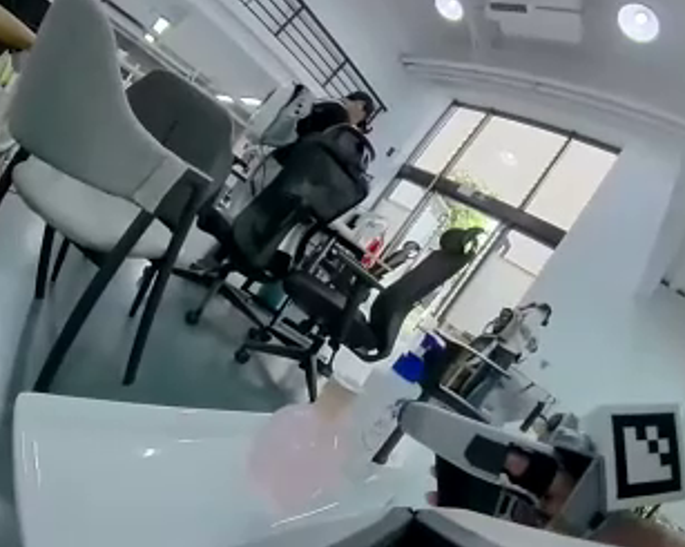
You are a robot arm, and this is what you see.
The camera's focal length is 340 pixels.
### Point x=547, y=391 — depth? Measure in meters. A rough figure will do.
About 3.2 m

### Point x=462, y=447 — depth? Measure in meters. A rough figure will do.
About 0.2 m

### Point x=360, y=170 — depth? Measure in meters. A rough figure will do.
About 1.6 m

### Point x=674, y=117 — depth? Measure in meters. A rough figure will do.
About 3.0 m

